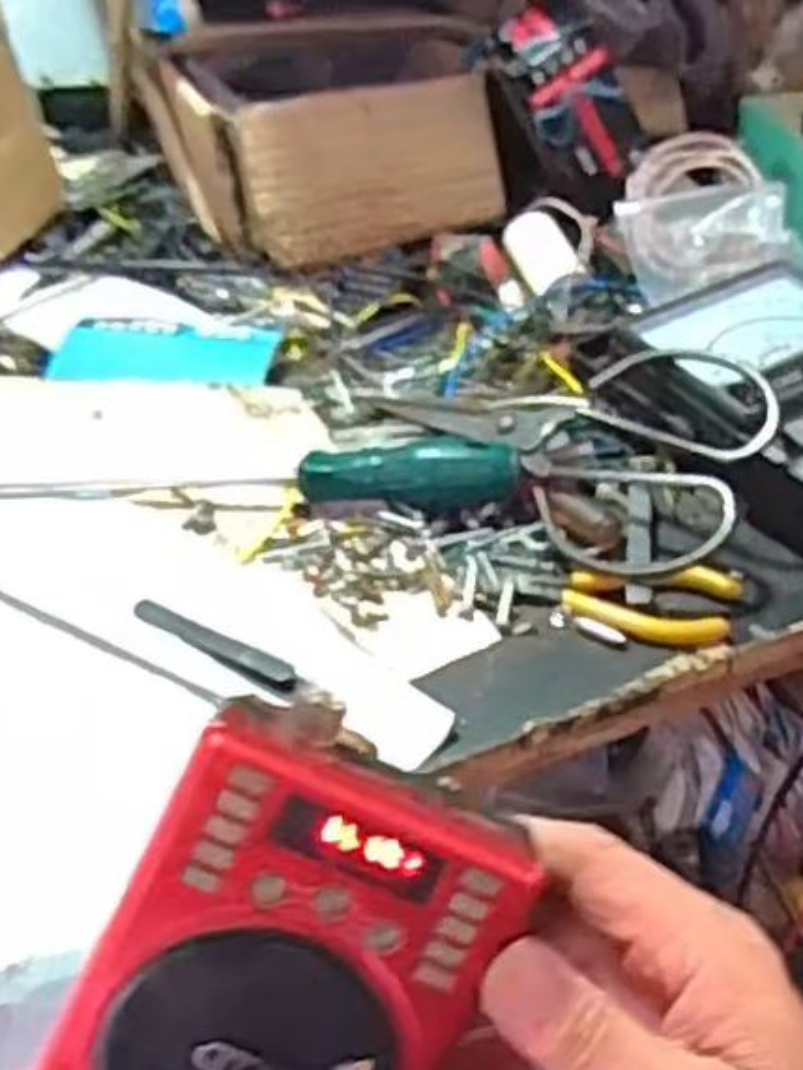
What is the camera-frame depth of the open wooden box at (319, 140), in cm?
71.0
